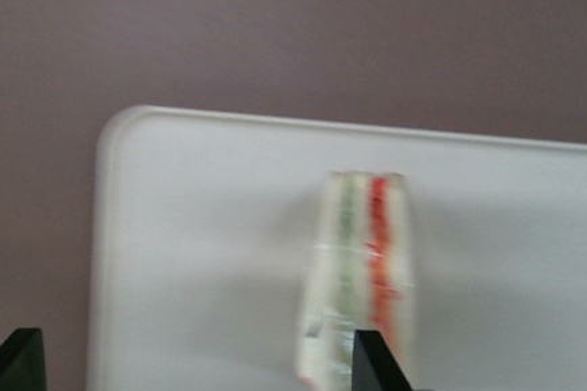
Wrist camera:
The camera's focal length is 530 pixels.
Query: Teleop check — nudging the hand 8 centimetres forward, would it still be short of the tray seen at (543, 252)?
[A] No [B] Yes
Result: B
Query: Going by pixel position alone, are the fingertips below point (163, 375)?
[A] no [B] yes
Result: A
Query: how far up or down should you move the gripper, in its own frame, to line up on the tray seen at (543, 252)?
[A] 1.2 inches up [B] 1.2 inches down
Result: B
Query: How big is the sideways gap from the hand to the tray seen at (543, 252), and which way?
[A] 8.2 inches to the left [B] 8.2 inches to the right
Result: B
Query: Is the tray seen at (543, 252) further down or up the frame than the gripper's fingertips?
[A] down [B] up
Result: B
